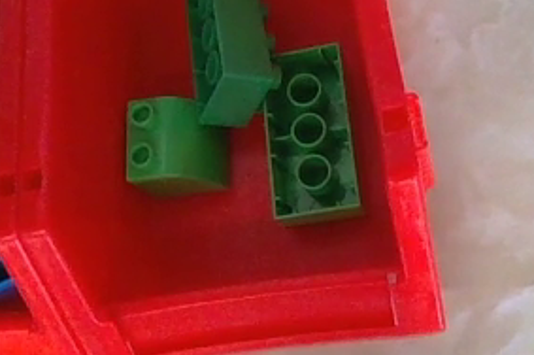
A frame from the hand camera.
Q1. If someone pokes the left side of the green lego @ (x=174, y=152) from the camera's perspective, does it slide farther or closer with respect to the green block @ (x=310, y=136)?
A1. Closer

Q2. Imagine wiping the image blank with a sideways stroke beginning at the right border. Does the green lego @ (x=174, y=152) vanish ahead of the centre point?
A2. No

